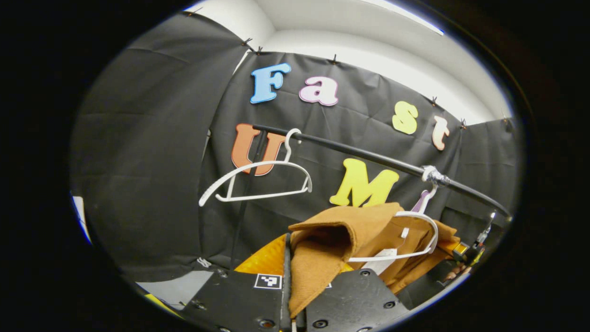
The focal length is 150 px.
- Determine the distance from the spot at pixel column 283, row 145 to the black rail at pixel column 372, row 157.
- Roughly 61.6 centimetres in a straight line.
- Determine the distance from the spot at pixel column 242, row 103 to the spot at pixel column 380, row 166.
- Roughly 91.1 centimetres in a straight line.
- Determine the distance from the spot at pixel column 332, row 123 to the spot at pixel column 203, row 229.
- Roughly 114.7 centimetres in a straight line.
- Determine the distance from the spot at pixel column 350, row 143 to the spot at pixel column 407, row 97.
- Roughly 56.3 centimetres in a straight line.
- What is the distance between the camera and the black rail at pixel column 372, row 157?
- I'd estimate 23.6 centimetres.
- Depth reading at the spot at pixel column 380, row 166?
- Roughly 69.3 centimetres.
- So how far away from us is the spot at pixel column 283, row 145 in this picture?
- I'd say 81.0 centimetres.
